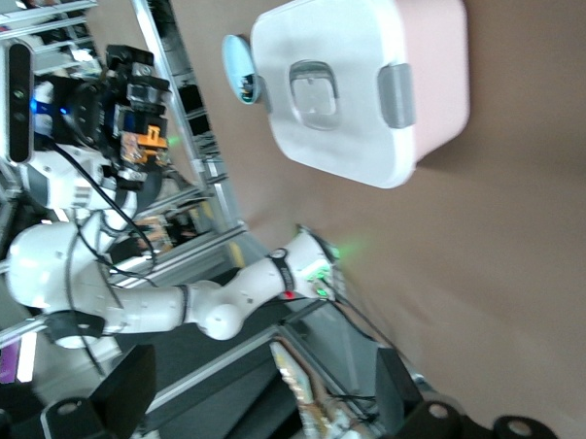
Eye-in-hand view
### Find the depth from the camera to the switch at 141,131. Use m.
Depth: 0.428m.

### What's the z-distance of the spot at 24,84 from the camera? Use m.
Close to 0.378m.

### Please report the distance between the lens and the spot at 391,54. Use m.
It's about 0.386m away.

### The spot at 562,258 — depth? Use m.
About 0.474m from the camera.

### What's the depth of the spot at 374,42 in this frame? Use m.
About 0.393m.

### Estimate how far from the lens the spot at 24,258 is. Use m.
0.671m.

